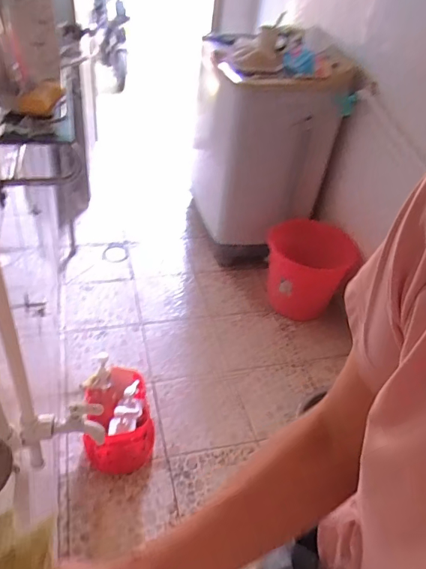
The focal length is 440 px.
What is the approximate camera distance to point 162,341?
1718 millimetres

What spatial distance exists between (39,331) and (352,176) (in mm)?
1326

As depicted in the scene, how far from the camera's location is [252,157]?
1.678 m

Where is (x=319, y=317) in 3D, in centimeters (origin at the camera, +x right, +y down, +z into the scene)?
(43.4, 13.7, 181.3)

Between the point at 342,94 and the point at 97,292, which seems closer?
the point at 342,94

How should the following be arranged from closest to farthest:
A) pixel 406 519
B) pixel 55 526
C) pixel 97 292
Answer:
pixel 406 519, pixel 55 526, pixel 97 292

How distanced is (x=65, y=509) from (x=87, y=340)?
601mm

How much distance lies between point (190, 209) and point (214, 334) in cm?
87.5

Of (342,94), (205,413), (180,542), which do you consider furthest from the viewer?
(342,94)

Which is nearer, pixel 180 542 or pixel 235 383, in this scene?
pixel 180 542

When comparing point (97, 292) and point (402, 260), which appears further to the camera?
point (97, 292)

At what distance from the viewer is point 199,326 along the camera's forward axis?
1803mm

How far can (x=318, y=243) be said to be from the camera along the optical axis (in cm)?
178.2

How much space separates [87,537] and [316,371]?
3.063 ft

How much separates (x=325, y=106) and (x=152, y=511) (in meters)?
1.497

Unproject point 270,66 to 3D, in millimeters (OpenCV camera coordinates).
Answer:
(231, -878, 1786)

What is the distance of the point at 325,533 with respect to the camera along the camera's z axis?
411 mm

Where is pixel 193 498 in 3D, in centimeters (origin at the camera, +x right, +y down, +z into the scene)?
(-5.7, 61.5, 127.7)

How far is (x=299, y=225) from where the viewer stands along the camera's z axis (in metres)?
1.870

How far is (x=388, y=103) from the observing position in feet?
5.467

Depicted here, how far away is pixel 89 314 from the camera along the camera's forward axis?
178.0cm

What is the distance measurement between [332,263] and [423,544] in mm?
1553

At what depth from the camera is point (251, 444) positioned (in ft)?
4.692
